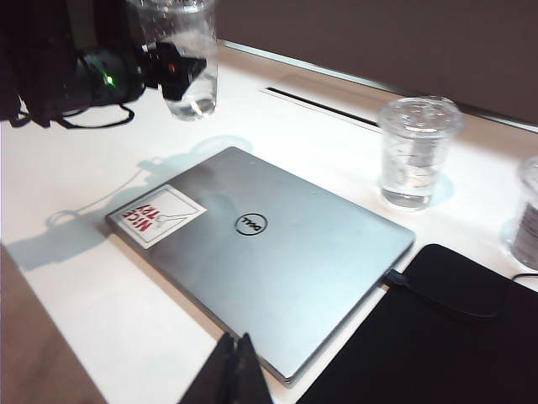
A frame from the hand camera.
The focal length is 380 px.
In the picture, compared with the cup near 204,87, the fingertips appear lower.
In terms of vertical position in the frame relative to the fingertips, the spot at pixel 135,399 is further down.
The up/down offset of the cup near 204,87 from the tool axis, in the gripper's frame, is 0.048 m down.
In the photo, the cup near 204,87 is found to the left of the gripper.
